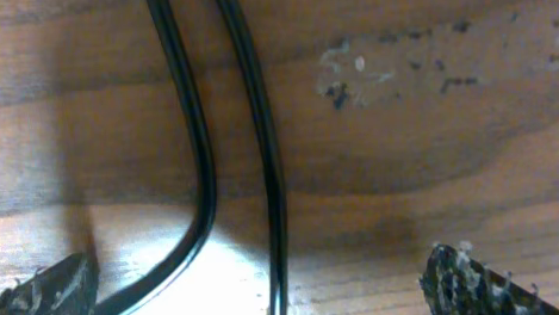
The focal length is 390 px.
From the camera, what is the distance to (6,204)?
0.088m

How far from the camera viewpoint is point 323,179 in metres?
0.097

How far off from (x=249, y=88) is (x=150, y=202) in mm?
37

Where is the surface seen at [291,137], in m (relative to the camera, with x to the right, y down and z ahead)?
(0.003, -0.005, 0.093)

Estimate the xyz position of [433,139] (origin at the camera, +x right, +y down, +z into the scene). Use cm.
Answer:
(3.7, -0.5, 9.8)

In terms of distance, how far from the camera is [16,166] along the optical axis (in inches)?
3.40

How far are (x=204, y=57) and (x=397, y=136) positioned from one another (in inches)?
1.96

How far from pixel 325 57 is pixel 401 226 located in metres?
0.047

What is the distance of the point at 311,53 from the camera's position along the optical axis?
3.49 inches

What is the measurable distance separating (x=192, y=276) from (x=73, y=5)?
0.070 m

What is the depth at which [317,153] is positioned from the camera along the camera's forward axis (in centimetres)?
9.5

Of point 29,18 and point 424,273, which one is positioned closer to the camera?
point 29,18

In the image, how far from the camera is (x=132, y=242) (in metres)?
0.095

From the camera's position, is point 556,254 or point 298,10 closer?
point 298,10

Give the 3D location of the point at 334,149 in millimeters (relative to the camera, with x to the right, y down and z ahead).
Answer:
(13, -2, 95)

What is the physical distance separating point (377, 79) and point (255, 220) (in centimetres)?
4.5

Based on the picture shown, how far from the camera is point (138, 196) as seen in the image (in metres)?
0.092

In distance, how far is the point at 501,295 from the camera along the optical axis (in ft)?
0.259

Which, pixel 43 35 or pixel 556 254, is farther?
pixel 556 254

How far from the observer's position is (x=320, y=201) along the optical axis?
0.098 m

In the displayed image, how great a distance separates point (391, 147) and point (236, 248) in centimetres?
4.6
